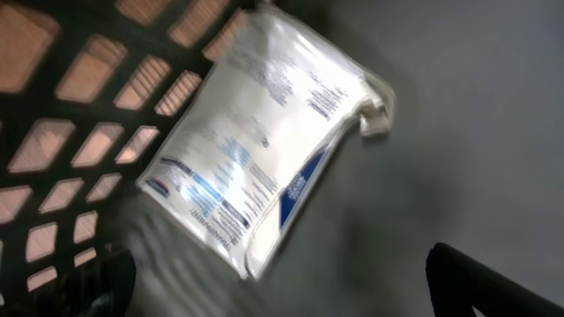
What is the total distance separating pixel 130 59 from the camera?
0.104m

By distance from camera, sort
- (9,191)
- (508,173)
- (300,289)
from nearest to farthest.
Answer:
(9,191)
(508,173)
(300,289)

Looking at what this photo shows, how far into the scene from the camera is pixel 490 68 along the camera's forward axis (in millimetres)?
130

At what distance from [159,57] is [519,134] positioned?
0.528ft

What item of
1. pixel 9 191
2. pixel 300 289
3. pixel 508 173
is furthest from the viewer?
pixel 300 289

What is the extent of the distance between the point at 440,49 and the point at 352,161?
0.219 feet

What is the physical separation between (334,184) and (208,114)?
75mm

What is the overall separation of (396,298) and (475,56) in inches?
4.99

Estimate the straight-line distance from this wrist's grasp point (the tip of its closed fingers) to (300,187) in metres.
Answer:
0.048

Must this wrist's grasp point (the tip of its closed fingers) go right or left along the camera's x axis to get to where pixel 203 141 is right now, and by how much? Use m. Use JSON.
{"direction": "left", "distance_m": 0.041}

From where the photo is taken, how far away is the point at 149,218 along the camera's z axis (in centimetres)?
18.1

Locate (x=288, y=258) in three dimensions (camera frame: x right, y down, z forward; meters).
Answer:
(0.003, 0.057, 0.163)

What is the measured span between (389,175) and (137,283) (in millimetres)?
174

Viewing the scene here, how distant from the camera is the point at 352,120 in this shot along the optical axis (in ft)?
0.425

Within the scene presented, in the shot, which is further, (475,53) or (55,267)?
(55,267)

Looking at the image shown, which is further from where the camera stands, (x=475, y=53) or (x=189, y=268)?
(x=189, y=268)

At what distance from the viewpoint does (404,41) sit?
0.137 meters

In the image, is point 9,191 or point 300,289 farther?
point 300,289

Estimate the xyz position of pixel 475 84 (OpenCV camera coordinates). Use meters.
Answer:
(0.089, -0.035, 0.132)

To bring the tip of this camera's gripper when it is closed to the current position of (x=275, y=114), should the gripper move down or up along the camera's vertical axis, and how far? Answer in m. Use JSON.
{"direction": "up", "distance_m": 0.055}

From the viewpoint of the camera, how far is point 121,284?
8.6 centimetres

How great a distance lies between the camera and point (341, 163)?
150mm

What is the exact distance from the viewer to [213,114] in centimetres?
14.5

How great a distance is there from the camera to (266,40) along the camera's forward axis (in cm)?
13.0

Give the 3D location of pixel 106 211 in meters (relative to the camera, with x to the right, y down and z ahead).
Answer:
(-0.108, 0.032, 0.173)

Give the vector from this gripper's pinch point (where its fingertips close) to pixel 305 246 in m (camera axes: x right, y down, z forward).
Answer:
(0.013, 0.015, 0.064)
